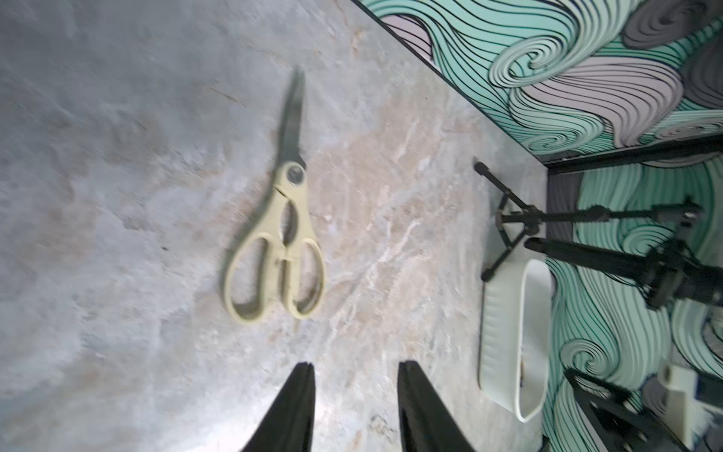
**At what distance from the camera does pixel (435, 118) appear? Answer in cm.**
That's 36.2 cm.

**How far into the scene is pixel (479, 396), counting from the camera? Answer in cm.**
The depth is 44.3 cm.

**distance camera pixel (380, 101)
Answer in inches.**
It's roughly 11.5 in from the lens.

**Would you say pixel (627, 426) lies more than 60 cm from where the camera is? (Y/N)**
N

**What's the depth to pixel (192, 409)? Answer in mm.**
Somewhere near 174 mm.

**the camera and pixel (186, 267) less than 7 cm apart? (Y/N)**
N

